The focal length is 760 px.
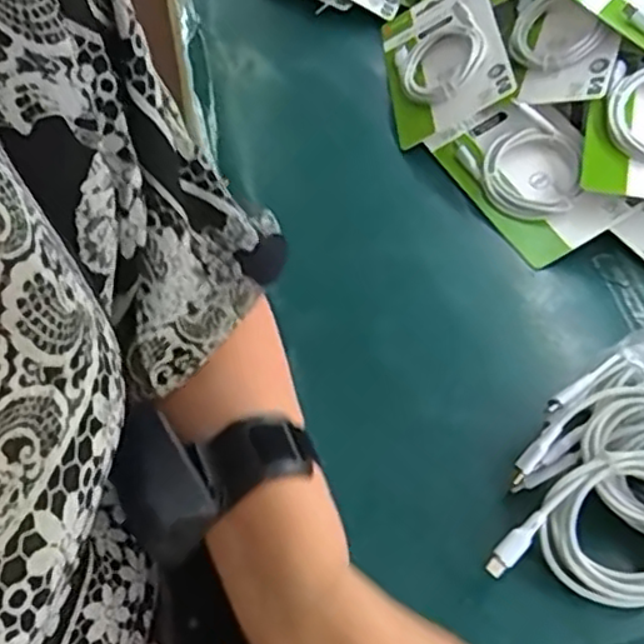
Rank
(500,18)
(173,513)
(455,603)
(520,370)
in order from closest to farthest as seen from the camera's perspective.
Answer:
(173,513)
(455,603)
(520,370)
(500,18)

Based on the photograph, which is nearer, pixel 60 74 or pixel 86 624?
pixel 60 74

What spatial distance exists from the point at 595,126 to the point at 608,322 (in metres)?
0.159

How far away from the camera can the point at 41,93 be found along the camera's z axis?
23.2cm

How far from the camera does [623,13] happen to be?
570 millimetres

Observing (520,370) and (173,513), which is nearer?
(173,513)

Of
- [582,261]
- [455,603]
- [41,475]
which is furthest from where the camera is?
[582,261]

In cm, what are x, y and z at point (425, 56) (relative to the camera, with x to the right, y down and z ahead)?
(8.9, -22.8, 65.4)

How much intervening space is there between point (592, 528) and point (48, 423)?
323 mm

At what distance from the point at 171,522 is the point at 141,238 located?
0.117 m

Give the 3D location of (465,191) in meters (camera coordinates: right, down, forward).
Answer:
(0.113, -0.102, 0.595)

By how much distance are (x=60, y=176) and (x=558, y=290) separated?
0.395 metres

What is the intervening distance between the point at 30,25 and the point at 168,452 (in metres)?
0.188

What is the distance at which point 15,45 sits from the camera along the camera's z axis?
22.1cm

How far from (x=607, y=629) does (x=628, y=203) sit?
311 millimetres

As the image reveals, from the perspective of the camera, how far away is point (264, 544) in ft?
1.073

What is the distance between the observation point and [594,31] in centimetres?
58.5

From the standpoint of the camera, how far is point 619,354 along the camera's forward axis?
1.486ft

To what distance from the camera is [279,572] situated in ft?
1.046

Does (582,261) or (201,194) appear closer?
(201,194)

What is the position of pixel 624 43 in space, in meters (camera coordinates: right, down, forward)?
(0.231, -0.212, 0.579)

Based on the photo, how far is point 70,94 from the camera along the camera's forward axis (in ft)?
0.788

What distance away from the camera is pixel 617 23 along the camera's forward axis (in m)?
0.574
